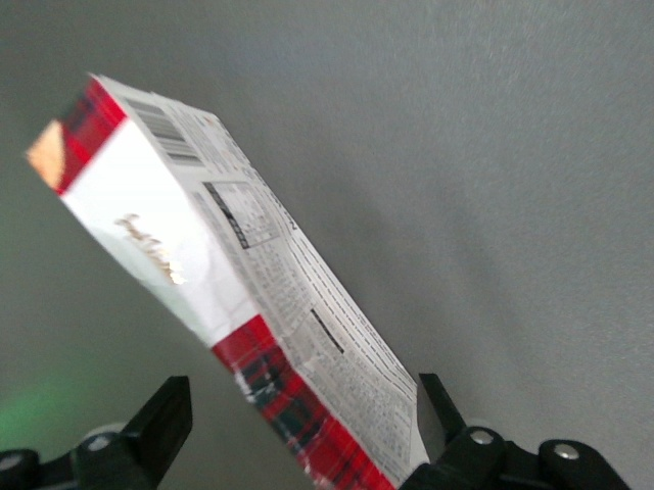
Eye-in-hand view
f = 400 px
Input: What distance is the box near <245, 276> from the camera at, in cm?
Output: 12.4 centimetres
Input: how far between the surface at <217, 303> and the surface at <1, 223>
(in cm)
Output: 21.4 centimetres
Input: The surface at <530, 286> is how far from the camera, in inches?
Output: 7.2 inches
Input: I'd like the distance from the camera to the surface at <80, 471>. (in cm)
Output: 9.4 centimetres
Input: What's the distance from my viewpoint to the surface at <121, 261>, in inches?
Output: 4.8 inches
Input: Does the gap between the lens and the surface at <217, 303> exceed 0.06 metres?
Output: yes
